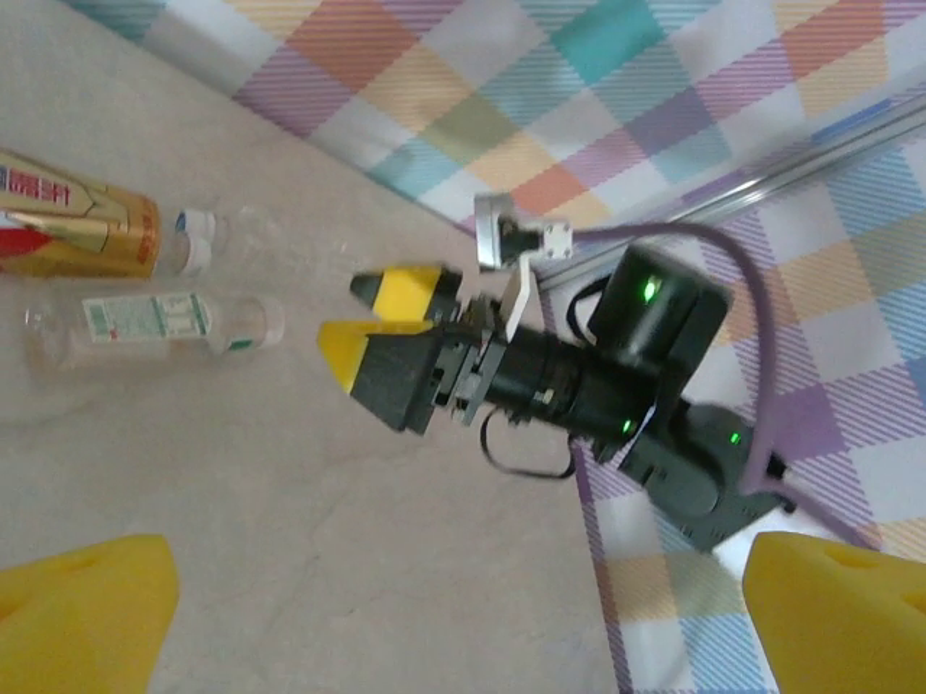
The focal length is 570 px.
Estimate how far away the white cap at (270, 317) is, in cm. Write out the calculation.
True span ≈ 3.7 cm
Edge pixels: (269, 296), (272, 344)
Span in the image = √((272 - 269)² + (344 - 296)²) = 48 px
Depth = focal length × true span / span in the image = 570 × 3.7 / 48 = 43.9 cm
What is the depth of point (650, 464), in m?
0.326
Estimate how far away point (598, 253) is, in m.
0.934
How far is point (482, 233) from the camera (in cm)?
32.1
